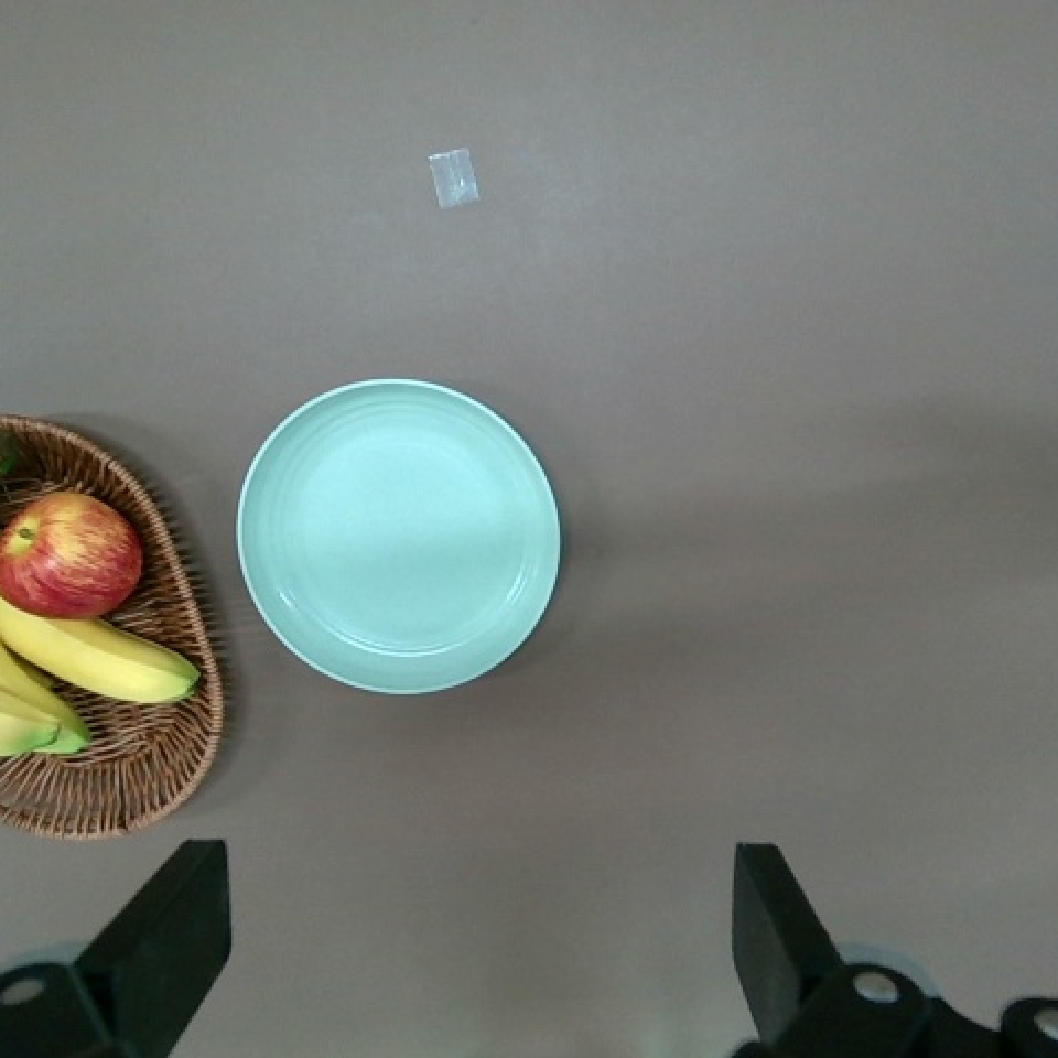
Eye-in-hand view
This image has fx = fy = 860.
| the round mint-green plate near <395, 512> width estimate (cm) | 19.8 |
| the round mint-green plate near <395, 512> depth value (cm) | 54.2 |
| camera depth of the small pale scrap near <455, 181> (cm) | 50.2 |
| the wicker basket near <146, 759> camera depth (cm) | 57.0 |
